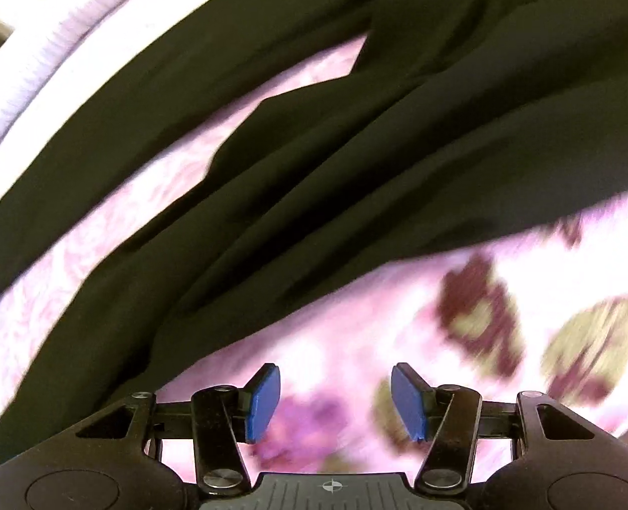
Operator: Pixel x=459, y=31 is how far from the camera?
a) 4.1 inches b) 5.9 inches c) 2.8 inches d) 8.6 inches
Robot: d
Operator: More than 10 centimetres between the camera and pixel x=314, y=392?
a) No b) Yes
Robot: b
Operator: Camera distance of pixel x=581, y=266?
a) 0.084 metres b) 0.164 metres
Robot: b
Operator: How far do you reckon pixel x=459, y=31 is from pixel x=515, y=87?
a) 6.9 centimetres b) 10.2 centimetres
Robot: a
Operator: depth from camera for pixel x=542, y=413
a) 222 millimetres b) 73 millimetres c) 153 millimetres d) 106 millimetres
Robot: b
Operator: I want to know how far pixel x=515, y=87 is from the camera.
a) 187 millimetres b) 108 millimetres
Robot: a
